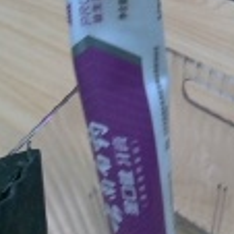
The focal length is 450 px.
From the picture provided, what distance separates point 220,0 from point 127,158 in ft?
0.881

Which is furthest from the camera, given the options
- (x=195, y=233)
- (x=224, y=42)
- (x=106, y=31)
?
(x=224, y=42)

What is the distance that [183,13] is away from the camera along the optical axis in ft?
1.302

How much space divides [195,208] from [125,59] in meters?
0.108

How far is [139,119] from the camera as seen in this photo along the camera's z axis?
180 millimetres

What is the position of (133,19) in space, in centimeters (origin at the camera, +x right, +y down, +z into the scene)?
(0.7, -3.6, 16.9)

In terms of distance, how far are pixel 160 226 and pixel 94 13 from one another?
0.313 ft

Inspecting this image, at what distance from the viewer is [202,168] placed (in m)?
0.217

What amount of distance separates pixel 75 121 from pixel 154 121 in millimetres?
32

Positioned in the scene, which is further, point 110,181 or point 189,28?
point 189,28

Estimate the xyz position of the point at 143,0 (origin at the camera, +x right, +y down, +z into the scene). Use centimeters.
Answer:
(1.0, -4.2, 16.6)

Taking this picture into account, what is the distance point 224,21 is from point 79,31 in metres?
0.247

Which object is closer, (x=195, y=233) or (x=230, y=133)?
(x=230, y=133)

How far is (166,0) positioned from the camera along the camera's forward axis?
16.19 inches

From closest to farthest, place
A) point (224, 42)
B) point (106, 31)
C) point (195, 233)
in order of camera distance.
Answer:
point (106, 31)
point (195, 233)
point (224, 42)

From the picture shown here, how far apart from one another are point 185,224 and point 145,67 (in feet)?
0.384

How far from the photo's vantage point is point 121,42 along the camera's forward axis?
0.563 feet

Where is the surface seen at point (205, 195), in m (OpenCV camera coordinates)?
(0.047, 0.041, 0.229)

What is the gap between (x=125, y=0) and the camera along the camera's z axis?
164 mm

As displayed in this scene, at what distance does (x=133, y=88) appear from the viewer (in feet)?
0.583

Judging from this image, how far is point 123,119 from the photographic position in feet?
0.584

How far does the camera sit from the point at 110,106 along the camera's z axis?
176mm
